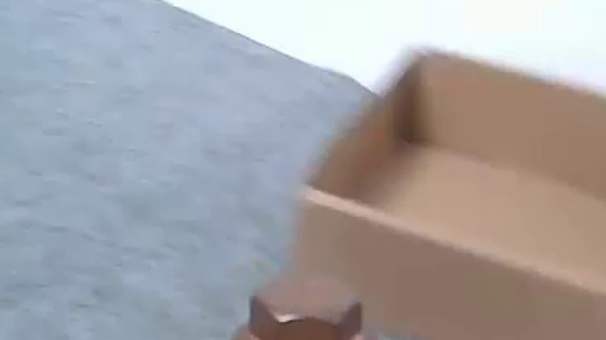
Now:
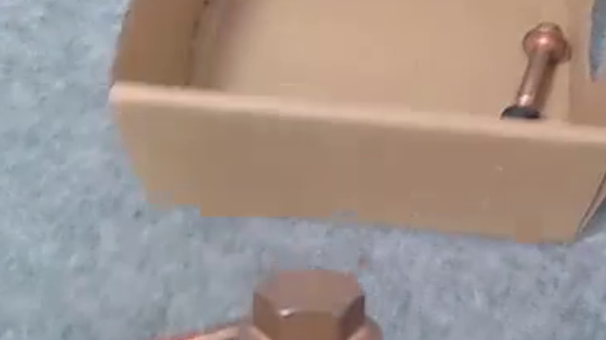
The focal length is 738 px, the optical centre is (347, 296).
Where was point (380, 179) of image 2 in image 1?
[495, 312]
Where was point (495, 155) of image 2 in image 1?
[602, 307]
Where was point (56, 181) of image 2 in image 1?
[214, 262]
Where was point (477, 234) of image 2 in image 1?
out of view
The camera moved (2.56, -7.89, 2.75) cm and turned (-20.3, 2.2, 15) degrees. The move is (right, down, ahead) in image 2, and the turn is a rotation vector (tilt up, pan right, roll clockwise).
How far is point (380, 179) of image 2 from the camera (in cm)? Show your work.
In image 1: (495, 312)
Lens distortion: small
With the camera's turn undone = (495, 312) rotated by (20.3, -2.2, -15) degrees = (438, 6)
Disparity in y = 6 − 179 = -173 px
Pixels from centre = 6 − 296 = -290 px
Depth = (focal length × move down − pixels from centre × move ahead) / disparity = (738 × (-7.89) − (-290) × 2.75) / (-173) = (-5822.82 − (-797.5)) / (-173) = -5025.32 / (-173) = 29.0 cm
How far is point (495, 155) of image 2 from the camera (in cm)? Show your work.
In image 1: (602, 307)
Lens distortion: small
With the camera's turn undone = (602, 307) rotated by (20.3, -2.2, -15) degrees = (547, -29)
Disparity in y = -29 − 155 = -184 px
Pixels from centre = -29 − 296 = -325 px
Depth = (focal length × move down − pixels from centre × move ahead) / disparity = (738 × (-7.89) − (-325) × 2.75) / (-184) = (-5822.82 − (-893.75)) / (-184) = -4929.07 / (-184) = 26.8 cm
